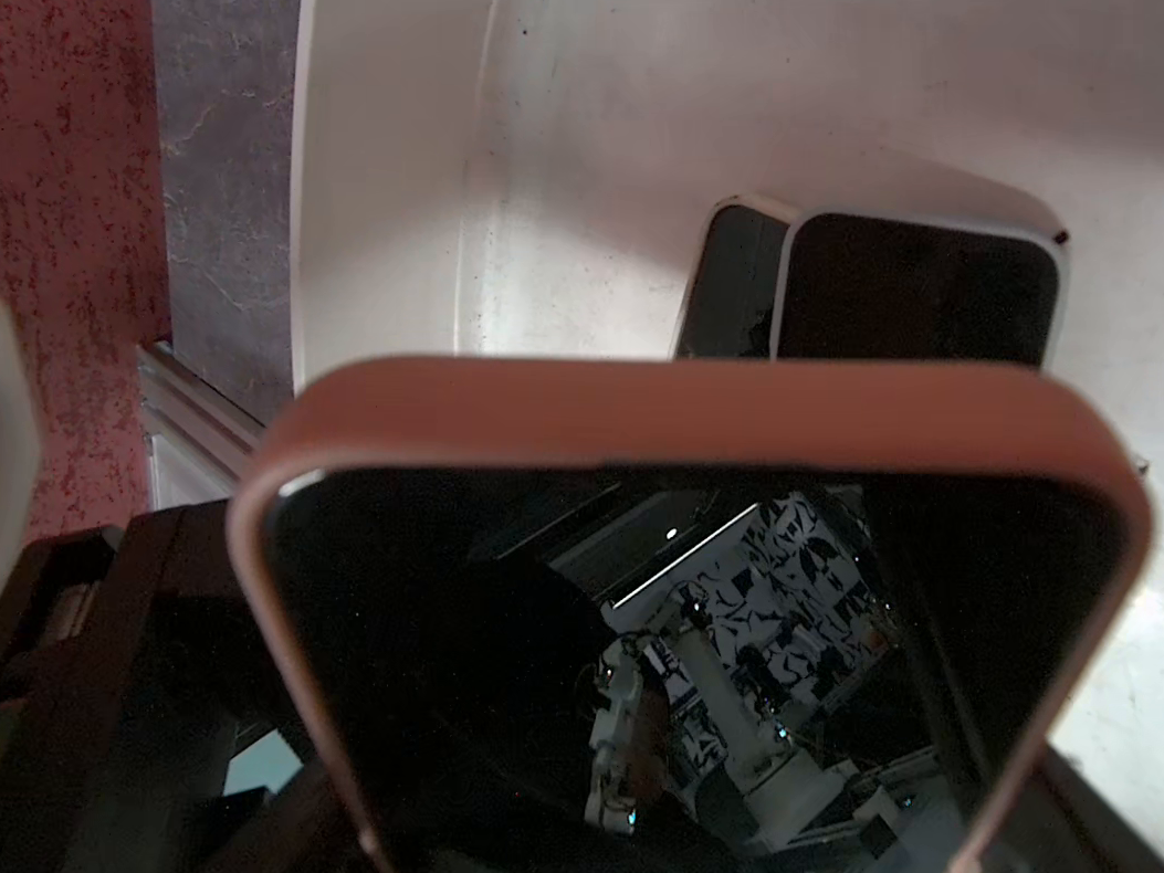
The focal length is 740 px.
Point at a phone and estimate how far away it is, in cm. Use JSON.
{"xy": [894, 287], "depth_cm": 20.5}
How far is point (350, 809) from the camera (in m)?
0.079
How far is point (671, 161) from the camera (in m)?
0.263
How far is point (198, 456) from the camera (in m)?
0.570
